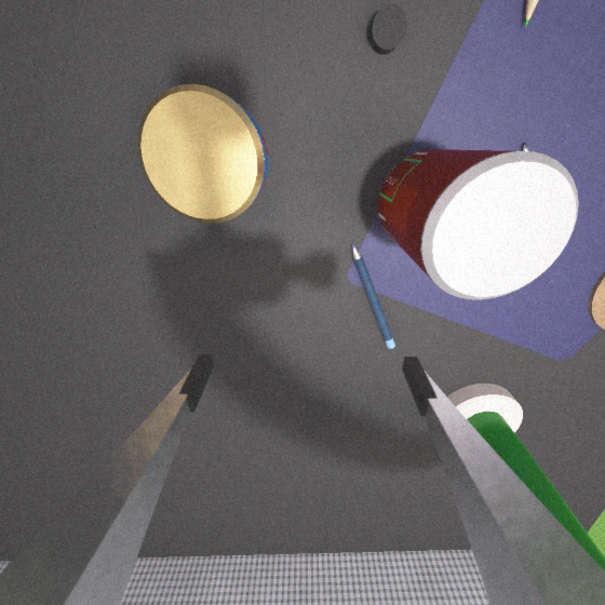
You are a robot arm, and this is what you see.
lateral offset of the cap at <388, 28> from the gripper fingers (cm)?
4.8 cm to the right.
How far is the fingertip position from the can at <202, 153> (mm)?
About 155 mm.
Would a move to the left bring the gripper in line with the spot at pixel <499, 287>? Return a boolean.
False
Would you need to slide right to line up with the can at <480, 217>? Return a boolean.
True
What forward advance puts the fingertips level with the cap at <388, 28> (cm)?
About 13.3 cm.
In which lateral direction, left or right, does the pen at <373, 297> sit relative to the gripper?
Right.
